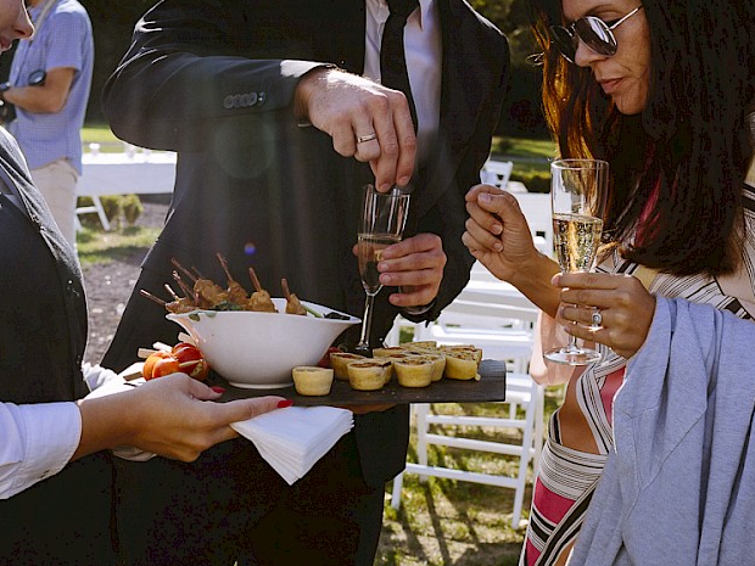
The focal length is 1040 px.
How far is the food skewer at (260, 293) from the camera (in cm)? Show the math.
Edge pixels: (250, 268), (272, 312)
Real span ≈ 10.1 cm
Span in the image = √((272 - 250)² + (312 - 268)²) = 49 px
Depth = focal length × real span / span in the image = 1040 × 10.1 / 49 = 214.4 cm
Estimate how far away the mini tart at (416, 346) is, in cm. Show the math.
Edge pixels: (401, 346), (437, 344)
Real span ≈ 8.2 cm
Span in the image = √((437 - 401)² + (346 - 344)²) = 36 px
Depth = focal length × real span / span in the image = 1040 × 8.2 / 36 = 236.9 cm
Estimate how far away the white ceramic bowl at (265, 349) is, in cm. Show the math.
Edge pixels: (195, 345), (361, 322)
Real span ≈ 32.2 cm
Span in the image = √((361 - 195)² + (345 - 322)²) = 168 px
Depth = focal length × real span / span in the image = 1040 × 32.2 / 168 = 199.3 cm
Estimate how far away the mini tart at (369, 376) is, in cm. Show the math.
Edge pixels: (347, 373), (391, 373)
Real span ≈ 8.8 cm
Span in the image = 391 - 347 = 44 px
Depth = focal length × real span / span in the image = 1040 × 8.8 / 44 = 208.0 cm
